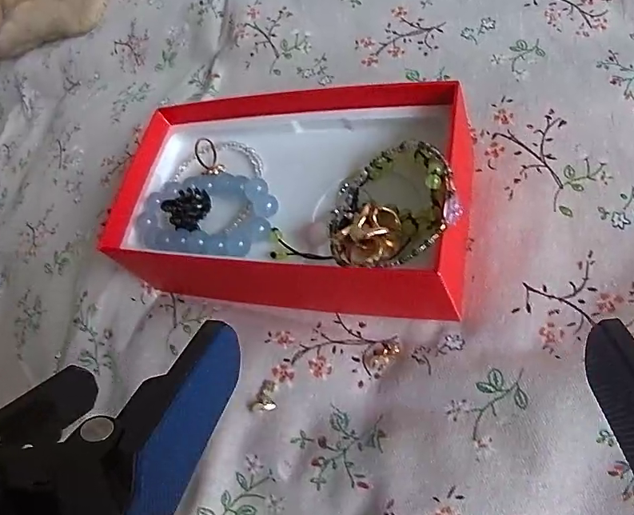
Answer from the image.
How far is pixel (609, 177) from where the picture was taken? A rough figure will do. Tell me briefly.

About 206 millimeters from the camera.

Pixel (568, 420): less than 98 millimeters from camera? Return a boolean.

False

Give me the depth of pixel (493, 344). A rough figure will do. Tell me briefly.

It's 200 millimeters away.

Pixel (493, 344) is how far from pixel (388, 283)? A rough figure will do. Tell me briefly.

Approximately 56 millimeters.

